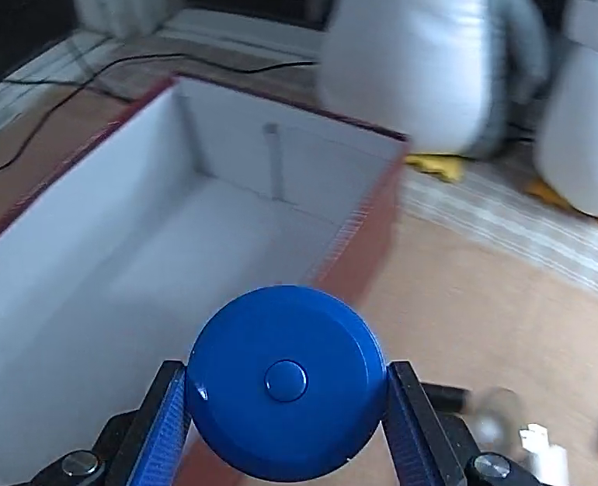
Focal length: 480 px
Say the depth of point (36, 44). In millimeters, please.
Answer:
Roughly 548 mm
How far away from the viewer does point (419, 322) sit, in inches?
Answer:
Roughly 12.4 in
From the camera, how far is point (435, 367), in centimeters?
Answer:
Roughly 29.4 cm
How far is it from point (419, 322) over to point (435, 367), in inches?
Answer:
Roughly 1.4 in
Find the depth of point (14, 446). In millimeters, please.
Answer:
Roughly 257 mm
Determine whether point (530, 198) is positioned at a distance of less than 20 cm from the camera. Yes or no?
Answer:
No
